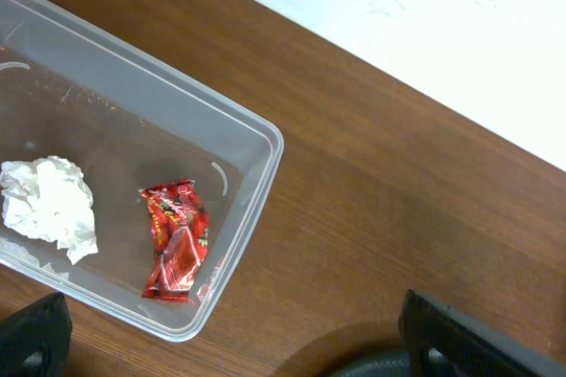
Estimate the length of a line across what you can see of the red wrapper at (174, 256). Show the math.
Actual size ≈ 10.9 cm
Edges: (174, 182), (175, 301)
Apparent size = √((175 − 174)² + (301 − 182)²) = 119 px
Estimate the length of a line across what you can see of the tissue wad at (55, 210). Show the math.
Actual size ≈ 8.1 cm
Edges: (2, 215), (90, 207)
Apparent size = √((90 − 2)² + (215 − 207)²) = 88 px
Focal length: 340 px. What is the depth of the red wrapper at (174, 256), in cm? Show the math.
Distance from the camera = focal length × actual size ÷ apparent size = 340 × 10.9 ÷ 119 = 31.1 cm
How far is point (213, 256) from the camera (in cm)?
31.7
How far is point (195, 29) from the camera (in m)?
0.414
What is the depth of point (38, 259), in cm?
30.6
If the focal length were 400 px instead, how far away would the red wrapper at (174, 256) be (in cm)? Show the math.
Distance from the camera = focal length × actual size ÷ apparent size = 400 × 10.9 ÷ 119 = 36.6 cm
